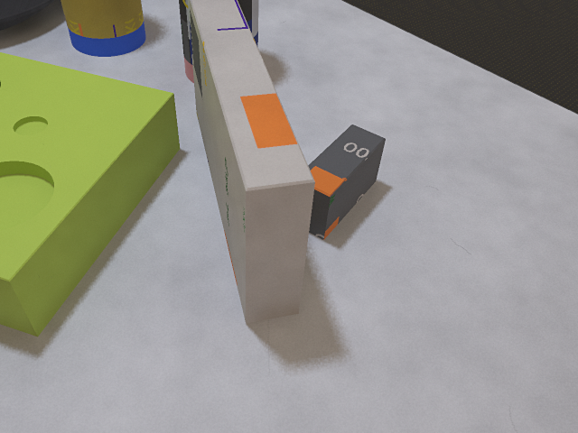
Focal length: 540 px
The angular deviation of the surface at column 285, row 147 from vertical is 90 deg.
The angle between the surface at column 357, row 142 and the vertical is 90 deg.
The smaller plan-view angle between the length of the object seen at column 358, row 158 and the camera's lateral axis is 56 deg.
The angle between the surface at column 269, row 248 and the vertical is 0 deg.
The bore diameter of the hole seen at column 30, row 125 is 17 millimetres.
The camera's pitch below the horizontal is 46 deg.
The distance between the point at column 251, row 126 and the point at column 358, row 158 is 90 millimetres.
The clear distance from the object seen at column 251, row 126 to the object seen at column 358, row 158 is 11 millimetres.
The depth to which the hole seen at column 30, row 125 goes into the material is 3 millimetres.
